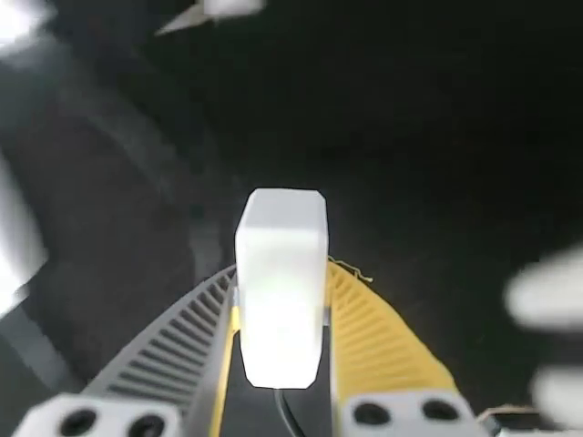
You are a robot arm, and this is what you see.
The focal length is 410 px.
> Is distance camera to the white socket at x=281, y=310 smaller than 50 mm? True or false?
False.
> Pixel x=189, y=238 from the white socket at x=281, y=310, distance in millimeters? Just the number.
58
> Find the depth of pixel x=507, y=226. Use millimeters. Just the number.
153
